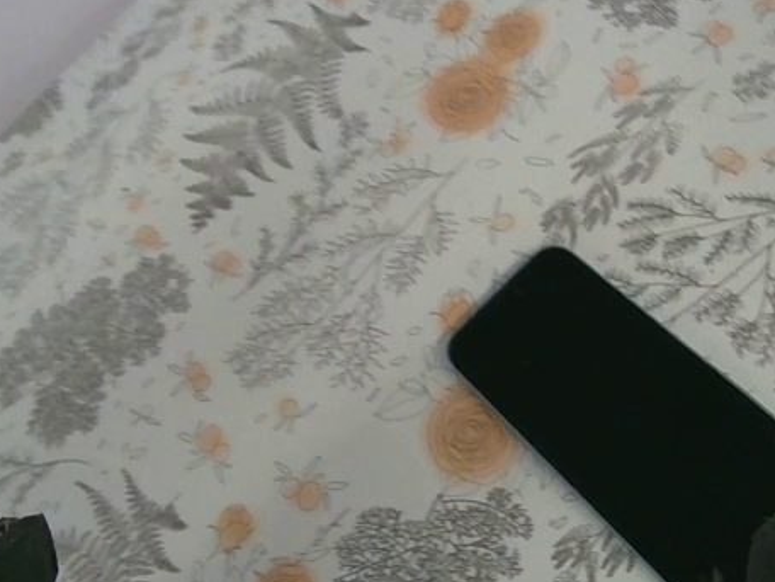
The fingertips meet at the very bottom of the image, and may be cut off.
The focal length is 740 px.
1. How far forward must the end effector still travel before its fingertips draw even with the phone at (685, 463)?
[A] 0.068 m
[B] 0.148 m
B
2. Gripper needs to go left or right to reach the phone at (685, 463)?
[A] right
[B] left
A
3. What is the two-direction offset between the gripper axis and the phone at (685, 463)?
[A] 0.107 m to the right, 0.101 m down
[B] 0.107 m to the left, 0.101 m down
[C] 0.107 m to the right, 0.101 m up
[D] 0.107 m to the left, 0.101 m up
A
